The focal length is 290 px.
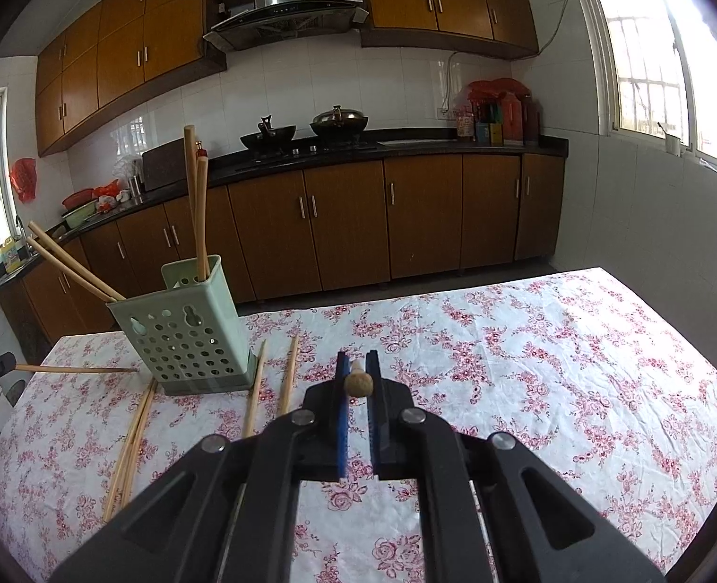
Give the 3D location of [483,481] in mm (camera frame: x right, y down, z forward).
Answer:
(34, 52, 62)

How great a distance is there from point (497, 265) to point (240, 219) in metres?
1.537

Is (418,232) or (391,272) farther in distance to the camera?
(391,272)

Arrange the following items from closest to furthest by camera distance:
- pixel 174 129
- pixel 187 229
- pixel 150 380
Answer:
pixel 150 380 → pixel 187 229 → pixel 174 129

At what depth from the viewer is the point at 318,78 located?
1440 mm

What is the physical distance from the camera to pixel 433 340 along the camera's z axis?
345 mm

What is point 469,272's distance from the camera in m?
1.693

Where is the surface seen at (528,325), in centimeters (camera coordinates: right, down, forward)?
(23.1, 4.7, 34.6)

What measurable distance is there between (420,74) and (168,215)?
1740mm

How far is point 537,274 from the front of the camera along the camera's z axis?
62.81 inches

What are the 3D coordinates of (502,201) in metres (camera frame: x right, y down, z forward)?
(0.789, -0.494, 1.404)

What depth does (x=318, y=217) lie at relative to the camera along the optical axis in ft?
4.455

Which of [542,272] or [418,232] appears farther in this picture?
[542,272]

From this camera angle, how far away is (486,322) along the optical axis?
1.192 ft

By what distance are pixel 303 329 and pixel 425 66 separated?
1.932 metres

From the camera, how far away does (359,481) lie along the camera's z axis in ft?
0.661

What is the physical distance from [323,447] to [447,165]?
1.456 m

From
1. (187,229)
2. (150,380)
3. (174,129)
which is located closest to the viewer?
(150,380)

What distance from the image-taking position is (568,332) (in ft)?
1.050

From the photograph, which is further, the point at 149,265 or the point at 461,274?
the point at 461,274

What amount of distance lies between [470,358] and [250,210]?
125.8cm

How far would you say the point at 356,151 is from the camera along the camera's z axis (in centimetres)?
128.0

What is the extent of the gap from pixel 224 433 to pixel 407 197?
4.322 feet
